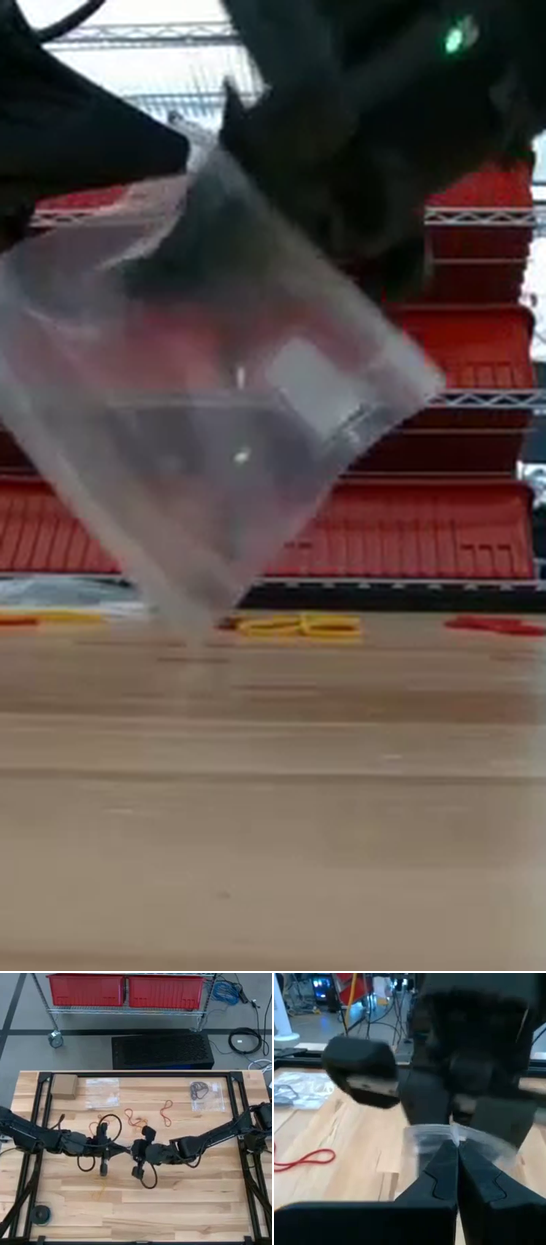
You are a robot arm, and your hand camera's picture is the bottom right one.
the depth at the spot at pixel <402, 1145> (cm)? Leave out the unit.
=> 38.6
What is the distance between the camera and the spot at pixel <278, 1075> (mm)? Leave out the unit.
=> 607
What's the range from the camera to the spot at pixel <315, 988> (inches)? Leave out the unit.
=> 179.3
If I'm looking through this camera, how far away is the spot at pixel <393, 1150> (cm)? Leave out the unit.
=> 37.6
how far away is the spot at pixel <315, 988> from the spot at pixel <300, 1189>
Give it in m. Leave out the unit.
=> 5.036
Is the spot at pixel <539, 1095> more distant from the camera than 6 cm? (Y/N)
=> Y
